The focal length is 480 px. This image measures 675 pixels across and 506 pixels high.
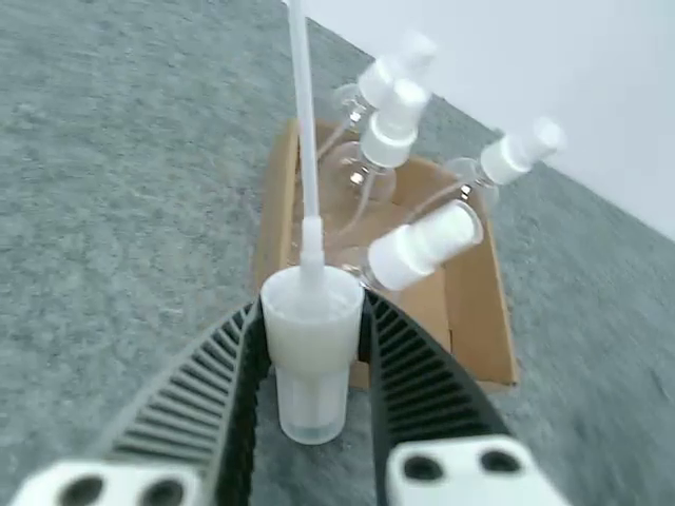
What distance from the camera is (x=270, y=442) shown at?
235 millimetres

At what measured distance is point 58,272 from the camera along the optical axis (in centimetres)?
22.3

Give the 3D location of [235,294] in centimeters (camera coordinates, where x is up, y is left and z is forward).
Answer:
(-2.4, 5.3, 26.3)

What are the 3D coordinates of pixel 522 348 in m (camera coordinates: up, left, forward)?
(-0.073, -0.141, 0.356)

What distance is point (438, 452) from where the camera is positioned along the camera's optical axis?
76mm

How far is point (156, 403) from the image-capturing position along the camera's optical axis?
90 millimetres

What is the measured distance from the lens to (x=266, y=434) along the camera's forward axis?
0.774ft

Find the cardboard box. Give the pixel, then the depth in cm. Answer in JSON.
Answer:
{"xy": [479, 312], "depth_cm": 30.7}

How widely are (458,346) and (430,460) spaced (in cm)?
24.6

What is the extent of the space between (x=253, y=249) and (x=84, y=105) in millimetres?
122

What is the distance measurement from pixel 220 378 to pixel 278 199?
173 millimetres

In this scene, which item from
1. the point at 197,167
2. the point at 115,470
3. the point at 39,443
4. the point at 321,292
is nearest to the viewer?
the point at 115,470

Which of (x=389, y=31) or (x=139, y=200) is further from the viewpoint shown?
(x=389, y=31)

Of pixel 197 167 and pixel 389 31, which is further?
pixel 389 31

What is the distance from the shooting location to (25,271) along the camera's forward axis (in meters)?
0.22

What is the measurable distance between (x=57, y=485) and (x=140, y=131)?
0.792ft

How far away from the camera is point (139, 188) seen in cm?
26.0

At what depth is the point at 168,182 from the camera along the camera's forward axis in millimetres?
268
